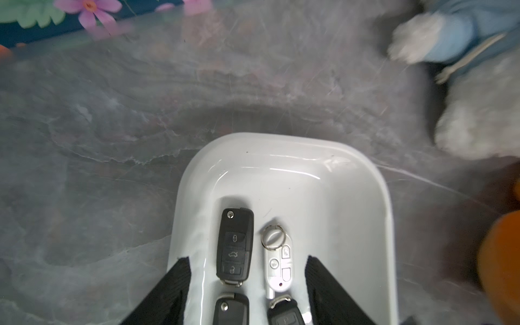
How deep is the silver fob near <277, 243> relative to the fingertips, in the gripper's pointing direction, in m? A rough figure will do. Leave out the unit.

0.06

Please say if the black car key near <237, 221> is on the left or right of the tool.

left

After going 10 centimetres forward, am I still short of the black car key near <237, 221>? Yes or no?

no

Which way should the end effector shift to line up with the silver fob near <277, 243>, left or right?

right

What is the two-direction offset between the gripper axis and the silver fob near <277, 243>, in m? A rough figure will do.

right 0.03 and down 0.06

